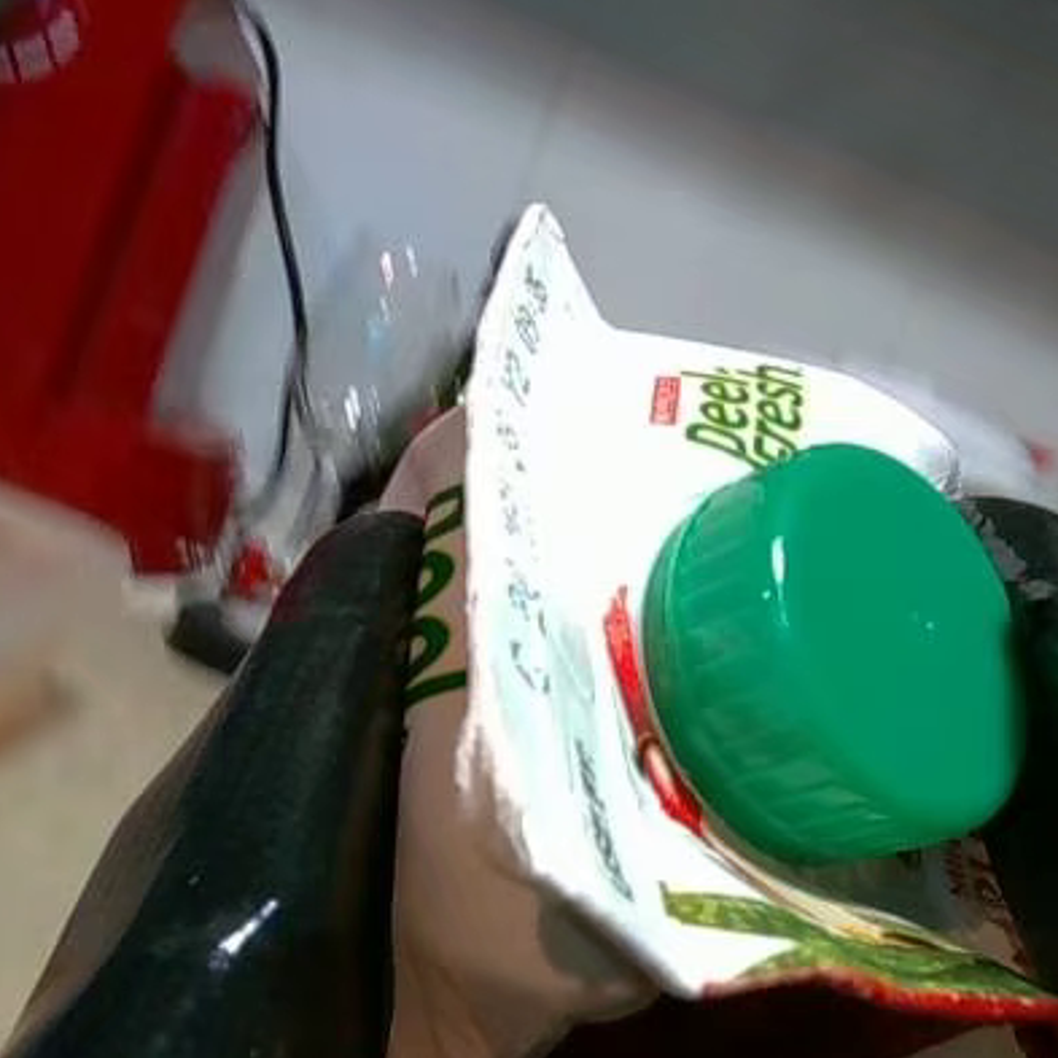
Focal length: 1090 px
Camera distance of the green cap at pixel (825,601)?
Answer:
In camera coordinates, the green cap at pixel (825,601) has a depth of 6.9cm.
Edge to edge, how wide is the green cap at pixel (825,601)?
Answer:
Side to side, the width of the green cap at pixel (825,601) is about 2.6cm.
